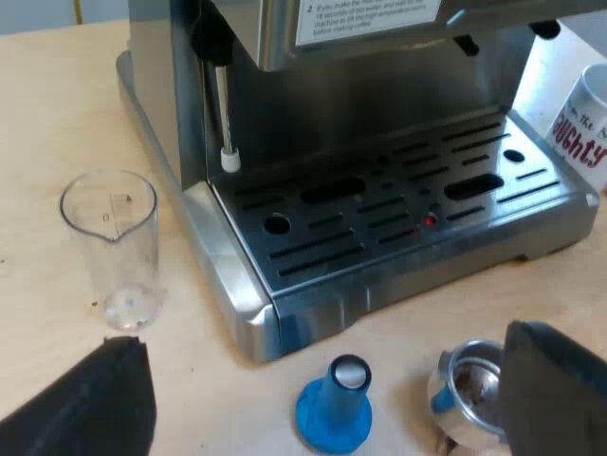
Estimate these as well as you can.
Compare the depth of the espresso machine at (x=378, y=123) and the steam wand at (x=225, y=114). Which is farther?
Probably the espresso machine.
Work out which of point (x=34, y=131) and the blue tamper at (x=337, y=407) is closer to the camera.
The blue tamper at (x=337, y=407) is nearer.
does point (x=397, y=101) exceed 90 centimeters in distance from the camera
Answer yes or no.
No
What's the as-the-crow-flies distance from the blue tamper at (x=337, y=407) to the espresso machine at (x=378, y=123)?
The distance is about 23.6 centimeters.
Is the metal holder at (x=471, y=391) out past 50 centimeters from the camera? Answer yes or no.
No
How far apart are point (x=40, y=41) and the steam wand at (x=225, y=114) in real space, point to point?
My estimate is 34.1 centimeters.
